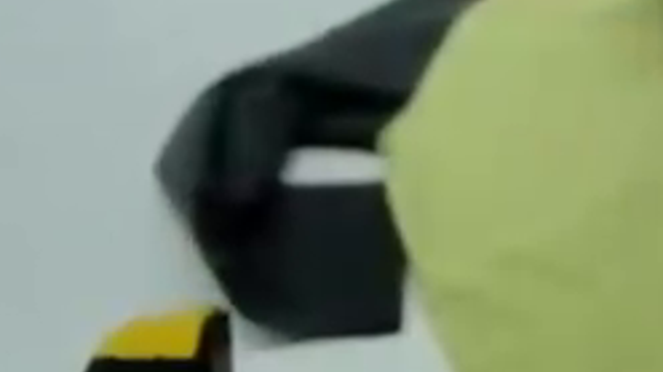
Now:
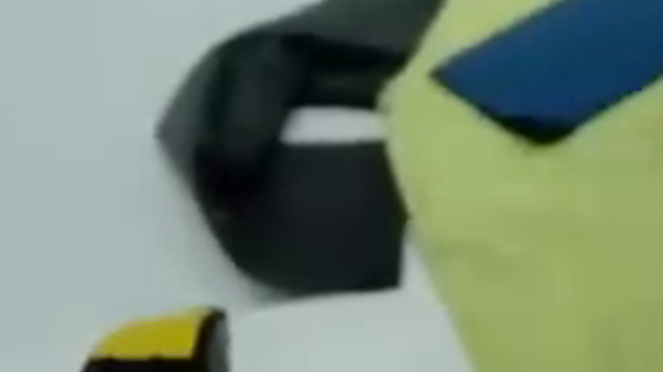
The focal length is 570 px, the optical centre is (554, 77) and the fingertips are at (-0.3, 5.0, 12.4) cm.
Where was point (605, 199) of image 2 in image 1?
[606, 242]
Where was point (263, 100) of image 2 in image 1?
[262, 139]
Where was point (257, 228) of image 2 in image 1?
[258, 272]
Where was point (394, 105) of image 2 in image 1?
[393, 146]
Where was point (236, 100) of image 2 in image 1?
[235, 139]
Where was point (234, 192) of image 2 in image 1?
[234, 234]
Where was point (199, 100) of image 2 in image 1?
[198, 138]
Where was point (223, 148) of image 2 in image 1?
[223, 189]
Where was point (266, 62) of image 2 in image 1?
[265, 100]
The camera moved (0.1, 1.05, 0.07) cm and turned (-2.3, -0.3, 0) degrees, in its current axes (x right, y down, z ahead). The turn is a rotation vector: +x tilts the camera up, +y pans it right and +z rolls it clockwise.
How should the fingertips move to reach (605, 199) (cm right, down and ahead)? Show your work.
In image 1: (606, 242)
Lens distortion: too large to triangulate
Estimated depth: about 26.3 cm
Right of the camera = (x - centre x) * depth / focal length = (605 - 554) * 26.3 / 570 = 2.4 cm
Down from the camera = (y - centre y) * depth / focal length = (199 - 77) * 26.3 / 570 = 5.6 cm
Offset = (right, down, depth) - fingertips = (2.4, 5.6, 26.3) - (-0.3, 5.0, 12.4) = (2.7, 0.6, 13.9) cm
Between the fingers? no
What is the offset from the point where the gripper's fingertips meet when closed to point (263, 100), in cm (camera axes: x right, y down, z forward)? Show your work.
In image 1: (262, 139)
Lens distortion: too large to triangulate
Estimated depth: about 28.6 cm
Right of the camera: about -16.2 cm
Down from the camera: about 1.3 cm
Offset = (right, down, depth) - fingertips = (-16.2, 1.3, 28.6) - (-0.3, 5.0, 12.4) = (-15.9, -3.7, 16.2) cm
Between the fingers? no
